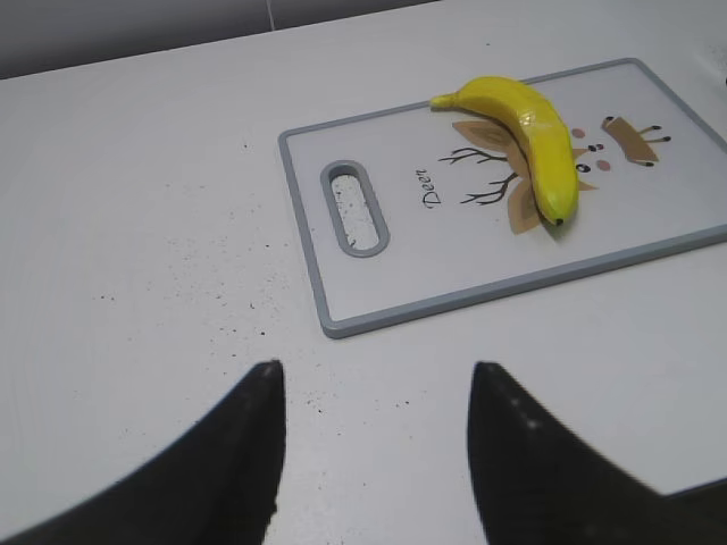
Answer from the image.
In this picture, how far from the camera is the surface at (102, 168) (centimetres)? It's roughly 51.8 cm from the lens.
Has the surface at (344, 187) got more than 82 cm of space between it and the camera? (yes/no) No
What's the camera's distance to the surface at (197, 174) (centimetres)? Its depth is about 50.5 cm.
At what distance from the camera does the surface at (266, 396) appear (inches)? Close to 4.0 in.
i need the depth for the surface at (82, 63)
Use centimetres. I'd say 68.4 cm.
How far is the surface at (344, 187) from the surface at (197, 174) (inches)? That's roughly 5.4 in.
